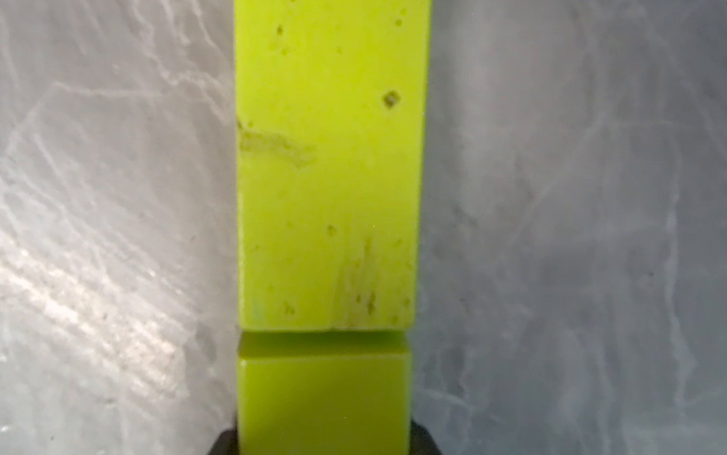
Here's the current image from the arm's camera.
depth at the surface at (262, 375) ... 80 millimetres.
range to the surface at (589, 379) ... 106 millimetres.
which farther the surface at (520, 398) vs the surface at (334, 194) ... The surface at (520, 398).
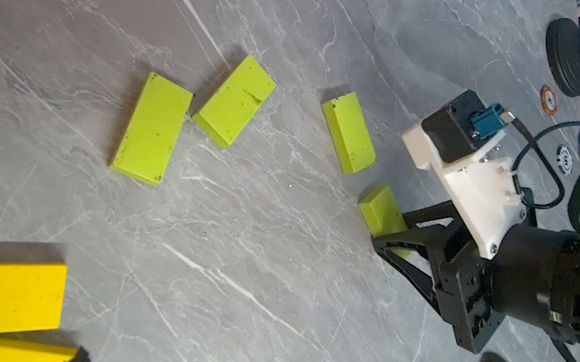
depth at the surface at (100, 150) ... 231 millimetres.
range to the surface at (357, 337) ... 326 millimetres.
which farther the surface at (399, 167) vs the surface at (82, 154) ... The surface at (399, 167).
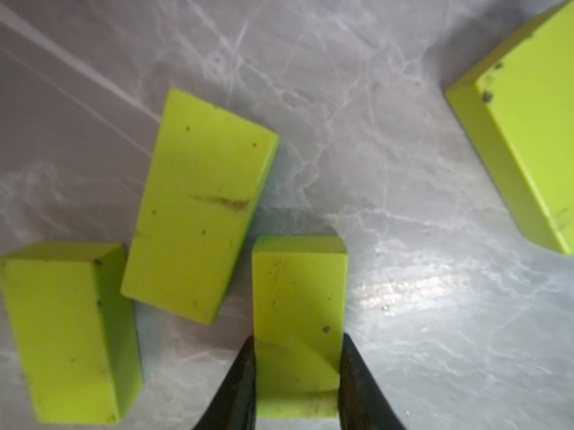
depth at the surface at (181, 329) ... 96 millimetres.
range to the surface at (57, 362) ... 84 millimetres.
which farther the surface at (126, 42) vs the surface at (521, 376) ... The surface at (521, 376).
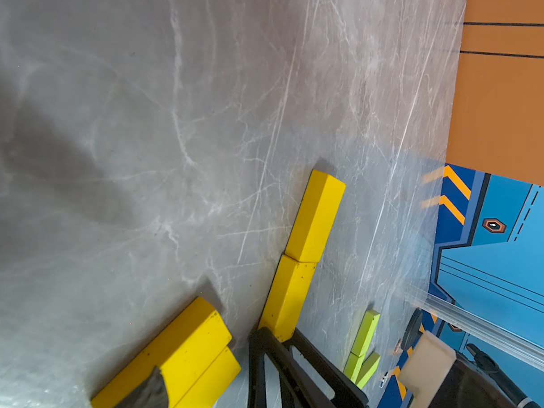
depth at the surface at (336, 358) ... 374 millimetres.
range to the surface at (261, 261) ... 197 millimetres.
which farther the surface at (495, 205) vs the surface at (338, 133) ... The surface at (495, 205).
